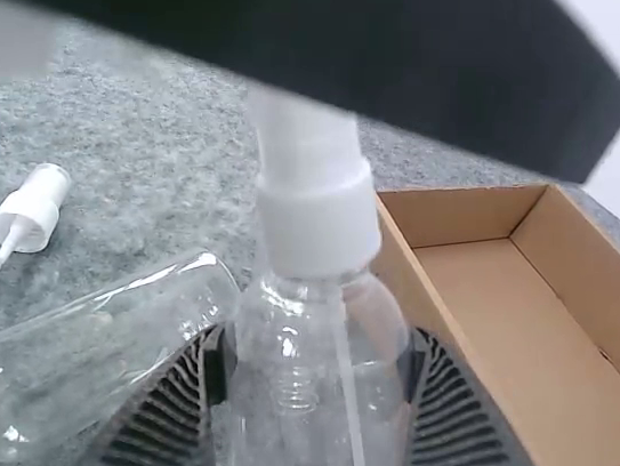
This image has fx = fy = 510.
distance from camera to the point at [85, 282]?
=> 0.220 metres
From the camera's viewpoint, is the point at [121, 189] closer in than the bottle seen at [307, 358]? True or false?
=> false
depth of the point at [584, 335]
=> 0.303 metres
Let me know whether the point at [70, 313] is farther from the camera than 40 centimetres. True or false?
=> false
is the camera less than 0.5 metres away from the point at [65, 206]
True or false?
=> true
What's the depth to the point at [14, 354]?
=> 0.192 metres
